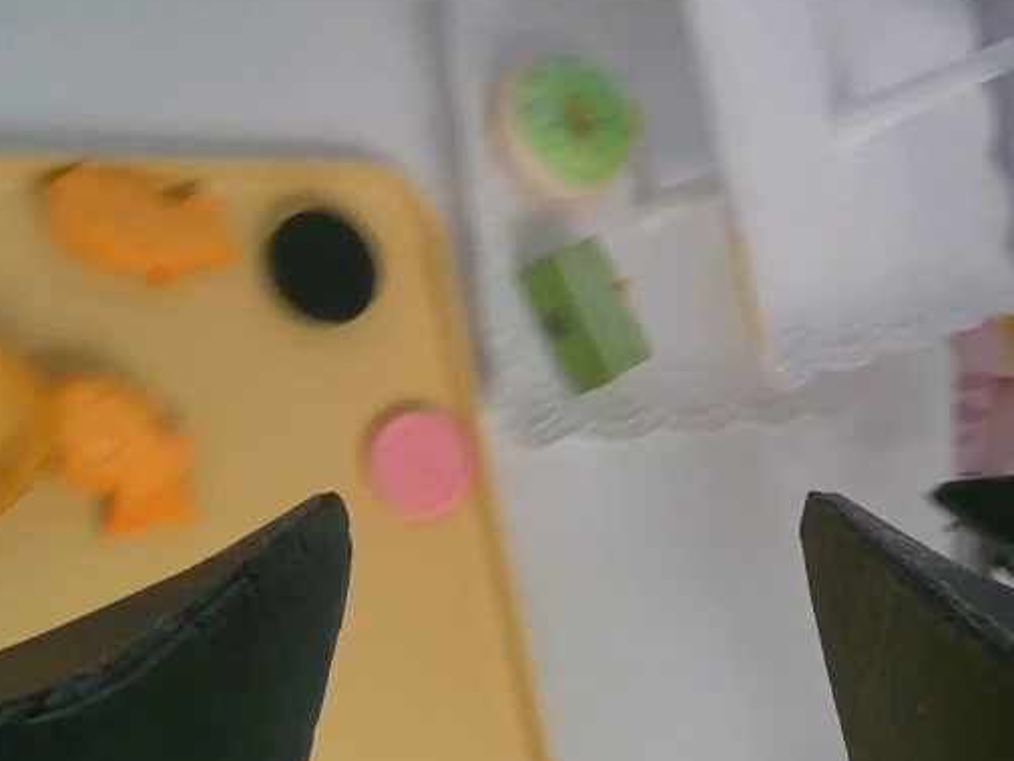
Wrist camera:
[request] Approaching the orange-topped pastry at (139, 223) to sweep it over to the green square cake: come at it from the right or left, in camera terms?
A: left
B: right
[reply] A
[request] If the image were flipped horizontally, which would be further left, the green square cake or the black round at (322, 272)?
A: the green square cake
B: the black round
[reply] A
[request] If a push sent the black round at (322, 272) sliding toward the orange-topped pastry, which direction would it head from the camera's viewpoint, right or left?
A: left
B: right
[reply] A
